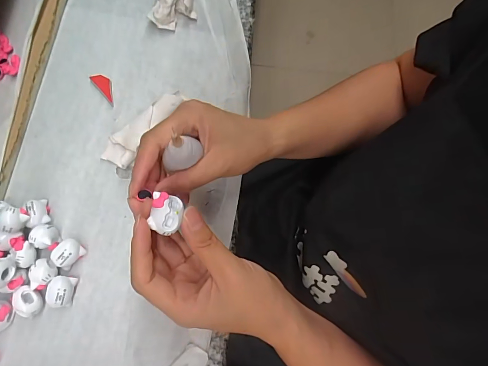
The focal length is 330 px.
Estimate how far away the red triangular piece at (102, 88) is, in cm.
34.3
